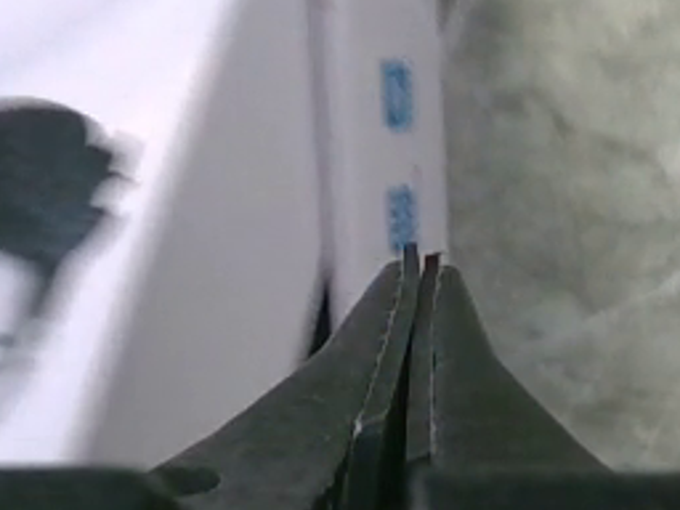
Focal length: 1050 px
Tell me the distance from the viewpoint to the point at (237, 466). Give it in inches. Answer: 3.2
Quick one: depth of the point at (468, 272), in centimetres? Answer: 27.9
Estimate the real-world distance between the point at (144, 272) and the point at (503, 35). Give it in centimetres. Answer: 13.1
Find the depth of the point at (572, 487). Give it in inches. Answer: 1.3
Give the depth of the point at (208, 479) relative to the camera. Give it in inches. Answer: 3.1
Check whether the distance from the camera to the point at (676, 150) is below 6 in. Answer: No.
